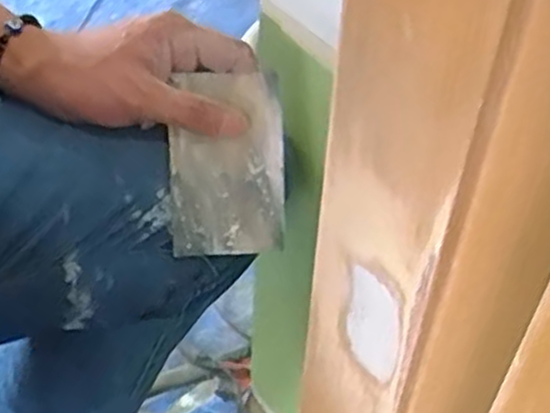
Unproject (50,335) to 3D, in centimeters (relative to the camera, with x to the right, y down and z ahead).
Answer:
(-15.9, 9.2, 54.1)

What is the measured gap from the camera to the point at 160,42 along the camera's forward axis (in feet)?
1.477

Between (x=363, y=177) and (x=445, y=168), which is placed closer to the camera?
(x=445, y=168)

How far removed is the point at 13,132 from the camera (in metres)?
0.466

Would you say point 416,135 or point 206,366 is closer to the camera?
point 416,135

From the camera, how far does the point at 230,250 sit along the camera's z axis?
19.23 inches

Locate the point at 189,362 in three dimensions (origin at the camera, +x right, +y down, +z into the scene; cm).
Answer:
(-10.1, 18.6, 90.2)

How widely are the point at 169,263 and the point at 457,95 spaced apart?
1.109ft

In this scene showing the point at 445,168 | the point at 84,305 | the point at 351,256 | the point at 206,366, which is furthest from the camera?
the point at 206,366

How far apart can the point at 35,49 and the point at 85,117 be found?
48 mm

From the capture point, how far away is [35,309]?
0.526 metres

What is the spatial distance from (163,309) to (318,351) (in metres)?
0.237

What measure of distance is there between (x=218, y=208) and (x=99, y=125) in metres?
0.089

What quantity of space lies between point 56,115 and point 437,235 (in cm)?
31.5

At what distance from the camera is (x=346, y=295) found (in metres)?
0.271

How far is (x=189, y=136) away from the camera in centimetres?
46.9

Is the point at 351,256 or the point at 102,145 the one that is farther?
the point at 102,145

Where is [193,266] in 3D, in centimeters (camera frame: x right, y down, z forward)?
(-5.4, 3.9, 49.9)

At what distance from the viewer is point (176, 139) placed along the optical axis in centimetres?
46.8

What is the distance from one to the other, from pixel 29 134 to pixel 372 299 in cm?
28.8

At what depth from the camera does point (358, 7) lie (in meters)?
0.199

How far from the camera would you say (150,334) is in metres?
0.546

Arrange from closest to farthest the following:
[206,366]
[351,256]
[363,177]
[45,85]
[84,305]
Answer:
[363,177]
[351,256]
[45,85]
[84,305]
[206,366]
